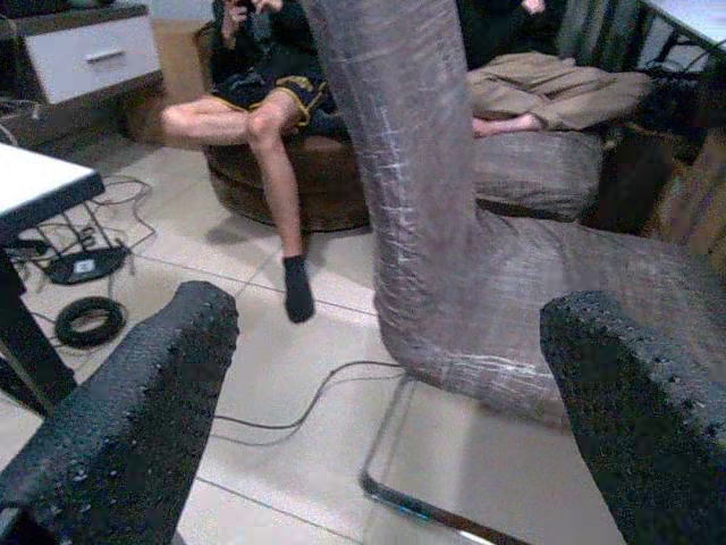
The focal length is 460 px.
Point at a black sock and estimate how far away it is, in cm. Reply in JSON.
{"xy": [298, 301], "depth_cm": 124.3}
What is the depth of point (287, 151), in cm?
139.0
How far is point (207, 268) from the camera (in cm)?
142.0
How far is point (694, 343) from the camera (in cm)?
59.7
